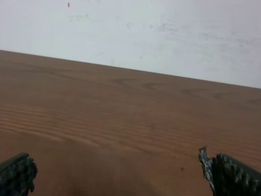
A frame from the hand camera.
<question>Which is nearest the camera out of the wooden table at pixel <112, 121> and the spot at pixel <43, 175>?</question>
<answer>The spot at pixel <43, 175>.</answer>
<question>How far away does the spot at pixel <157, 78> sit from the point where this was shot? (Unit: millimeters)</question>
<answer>575 millimeters.</answer>
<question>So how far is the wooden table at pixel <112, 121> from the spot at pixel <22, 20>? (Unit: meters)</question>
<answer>0.429 meters.</answer>
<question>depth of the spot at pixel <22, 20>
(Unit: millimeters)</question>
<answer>538 millimeters.</answer>
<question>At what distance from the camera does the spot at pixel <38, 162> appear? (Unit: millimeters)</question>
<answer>267 millimeters.</answer>
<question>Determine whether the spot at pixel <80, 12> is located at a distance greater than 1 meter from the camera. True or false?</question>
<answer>False.</answer>
